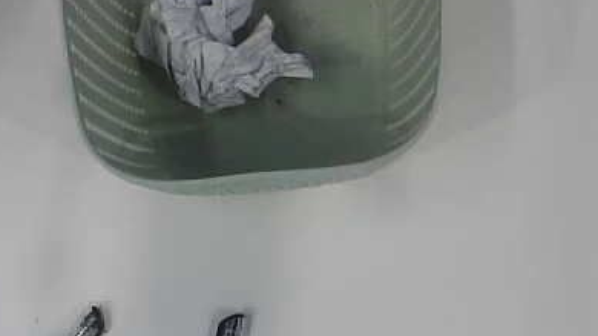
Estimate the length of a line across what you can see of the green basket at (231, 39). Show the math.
Real size ≈ 15.5 cm
Opposite edges: (66, 39), (440, 39)
Size in pixels = 440 − 66 = 374 px
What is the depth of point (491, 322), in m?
0.37
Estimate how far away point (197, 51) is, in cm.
35.1
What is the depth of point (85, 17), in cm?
33.3
